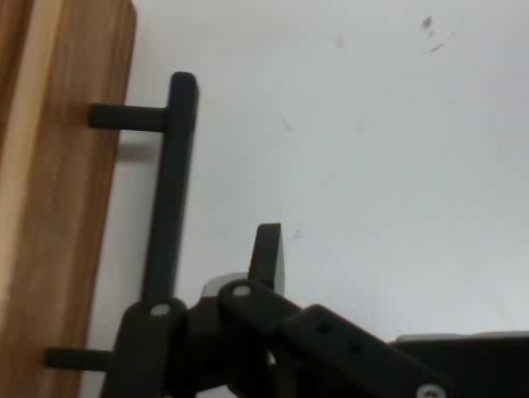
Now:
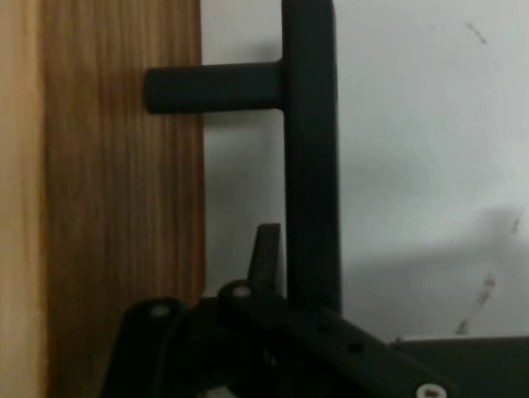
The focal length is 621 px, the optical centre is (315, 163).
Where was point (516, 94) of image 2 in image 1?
[303, 158]
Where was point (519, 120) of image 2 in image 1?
[303, 172]
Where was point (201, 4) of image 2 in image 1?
[129, 89]
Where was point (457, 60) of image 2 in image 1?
[273, 137]
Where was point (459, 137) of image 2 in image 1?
[269, 179]
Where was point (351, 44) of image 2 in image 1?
[215, 122]
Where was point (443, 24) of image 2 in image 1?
[268, 117]
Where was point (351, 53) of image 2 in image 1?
[214, 126]
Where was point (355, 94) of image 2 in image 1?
[213, 149]
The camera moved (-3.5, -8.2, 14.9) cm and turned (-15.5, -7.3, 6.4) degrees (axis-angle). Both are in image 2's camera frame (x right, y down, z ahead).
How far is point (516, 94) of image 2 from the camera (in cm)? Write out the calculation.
Match in image 1: (303, 158)
Lens distortion: small
With the camera's turn undone = (303, 158) rotated by (15.5, 7.3, -6.4) degrees = (374, -18)
Disparity in x = 374 - 516 = -142 px
Pixels from centre = 374 - 315 = 59 px
Depth = (focal length · move right - pixels from centre · move ahead) / disparity = (621 · (-3.5) - 59 · 14.9) / (-142) = (-2173.5 - 879.1) / (-142) = -3052.6 / (-142) = 21.5 cm
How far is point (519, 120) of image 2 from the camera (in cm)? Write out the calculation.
Match in image 1: (303, 172)
Lens distortion: small
With the camera's turn undone = (303, 172) rotated by (15.5, 7.3, -6.4) degrees = (375, -3)
Disparity in x = 375 - 519 = -144 px
Pixels from centre = 375 - 315 = 60 px
Depth = (focal length · move right - pixels from centre · move ahead) / disparity = (621 · (-3.5) - 60 · 14.9) / (-144) = (-2173.5 - 894) / (-144) = -3067.5 / (-144) = 21.3 cm
